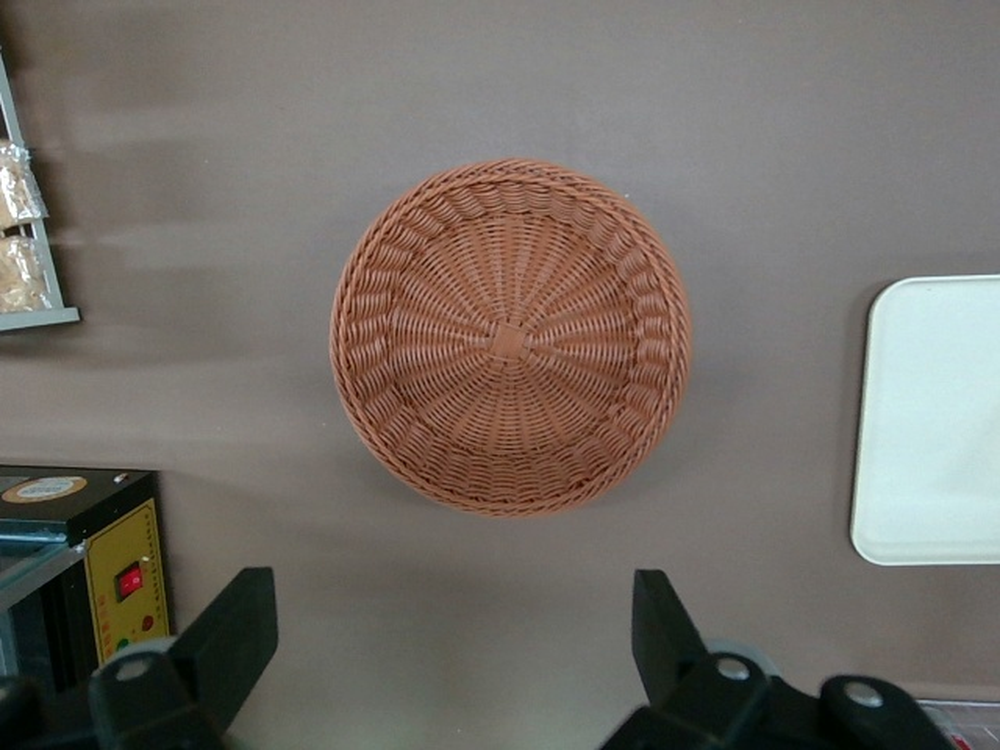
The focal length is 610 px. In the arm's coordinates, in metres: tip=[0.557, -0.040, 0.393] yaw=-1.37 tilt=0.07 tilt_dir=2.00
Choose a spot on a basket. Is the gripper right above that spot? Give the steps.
Basket: pixel (508, 336)
Spot straight below the gripper: (516, 364)
Offset right in the picture ≈ -0.006 m
Offset up in the picture ≈ 0.025 m
Picture right, in the arm's axes = (cos(yaw), sin(yaw)) = (cos(-1.37), sin(-1.37)) = (0.199, -0.980)
Picture up, in the arm's axes = (-sin(yaw), cos(yaw)) = (0.980, 0.199)
Move = offset right × picture right + offset up × picture up = -0.006 × (0.199, -0.980) + 0.025 × (0.980, 0.199) = (0.023, 0.011) m
Goal = tip + move = (0.557, -0.040) + (0.023, 0.011) = (0.580, -0.029) m
Distance to move = √(0.023² + 0.011²) = 0.025 m
Lined up (within 0.02 m)? 0.025 ≥ 0.02, so no
